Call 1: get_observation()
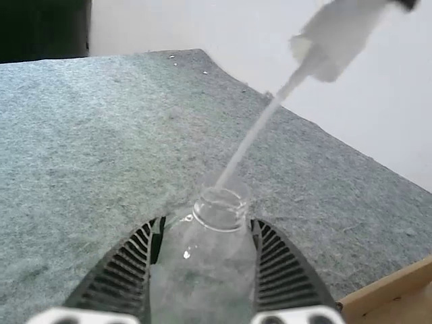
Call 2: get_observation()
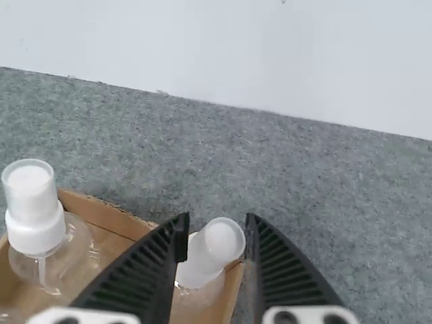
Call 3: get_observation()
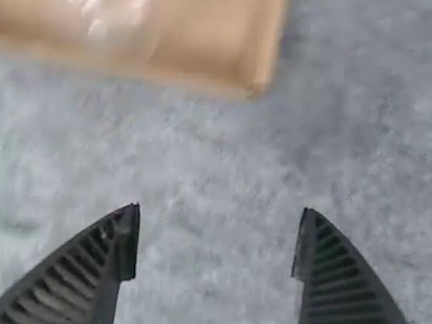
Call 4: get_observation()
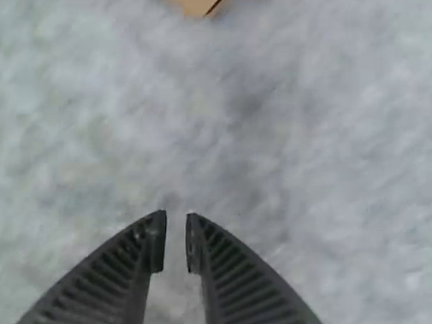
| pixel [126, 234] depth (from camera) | 11.5 cm |
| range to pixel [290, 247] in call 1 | 10.3 cm |
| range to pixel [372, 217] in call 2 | 33.0 cm |
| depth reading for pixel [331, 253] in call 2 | 30.0 cm |
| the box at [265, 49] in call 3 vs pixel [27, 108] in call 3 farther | Pixel [27, 108] in call 3 |
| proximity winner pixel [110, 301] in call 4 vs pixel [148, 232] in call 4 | Pixel [110, 301] in call 4 |
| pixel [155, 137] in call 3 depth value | 23.5 cm |
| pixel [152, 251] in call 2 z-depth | 10.1 cm |
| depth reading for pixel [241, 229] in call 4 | 16.0 cm |
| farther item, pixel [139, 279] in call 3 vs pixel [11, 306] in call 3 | Pixel [139, 279] in call 3 |
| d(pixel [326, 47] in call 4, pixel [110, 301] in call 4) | 15.0 cm |
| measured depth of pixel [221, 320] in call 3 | 24.1 cm |
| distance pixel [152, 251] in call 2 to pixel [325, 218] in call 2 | 25.7 cm |
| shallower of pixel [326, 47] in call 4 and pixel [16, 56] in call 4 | Pixel [16, 56] in call 4 |
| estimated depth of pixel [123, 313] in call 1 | 8.0 cm |
